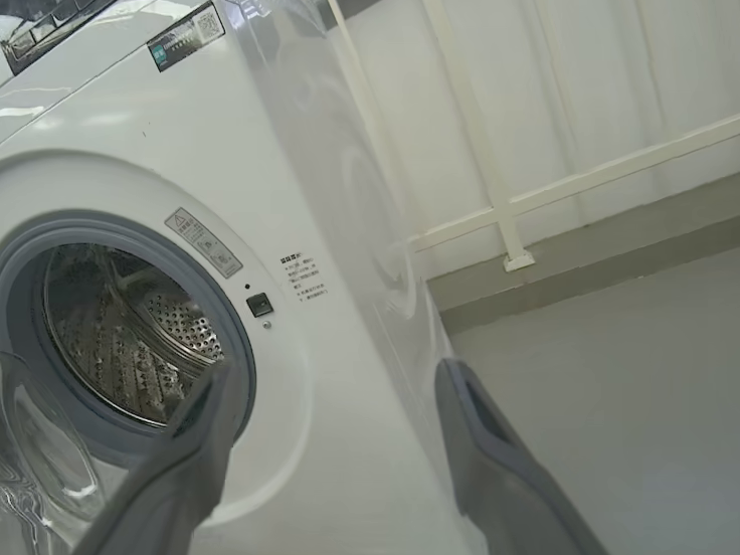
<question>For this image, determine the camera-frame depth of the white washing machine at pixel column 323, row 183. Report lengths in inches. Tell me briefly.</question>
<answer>Looks like 18.4 inches.</answer>
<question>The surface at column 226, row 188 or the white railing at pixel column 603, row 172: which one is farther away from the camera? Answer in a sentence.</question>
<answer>The white railing at pixel column 603, row 172, it's more distant.</answer>
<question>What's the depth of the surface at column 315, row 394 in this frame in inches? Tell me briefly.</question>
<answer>Looks like 19.3 inches.</answer>
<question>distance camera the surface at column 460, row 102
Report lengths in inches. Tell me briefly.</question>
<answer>That's 46.3 inches.</answer>
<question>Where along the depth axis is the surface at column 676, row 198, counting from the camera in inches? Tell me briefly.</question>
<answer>52.2 inches or so.</answer>
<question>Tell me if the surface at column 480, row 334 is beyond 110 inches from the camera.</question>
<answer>no</answer>
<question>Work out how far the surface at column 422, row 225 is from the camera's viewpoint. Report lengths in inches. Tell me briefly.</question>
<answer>Somewhere near 52.5 inches.</answer>
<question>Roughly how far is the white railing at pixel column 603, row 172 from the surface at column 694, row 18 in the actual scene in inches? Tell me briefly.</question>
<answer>Roughly 13.8 inches.</answer>
